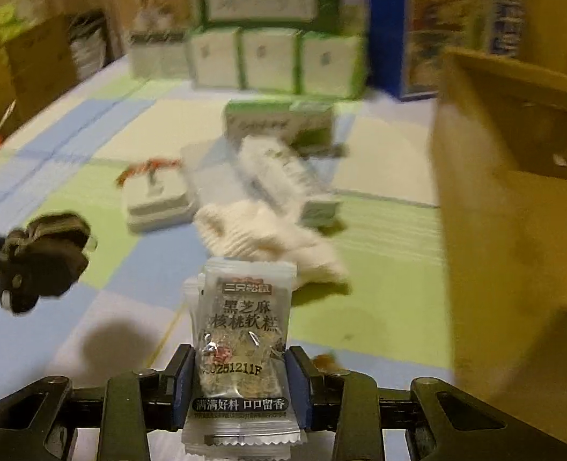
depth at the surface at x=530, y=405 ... 16.3 cm
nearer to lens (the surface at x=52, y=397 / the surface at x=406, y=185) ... the surface at x=52, y=397
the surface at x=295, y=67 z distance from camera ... 54.3 cm
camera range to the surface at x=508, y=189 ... 18.0 cm
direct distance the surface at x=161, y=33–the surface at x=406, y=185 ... 46.2 cm
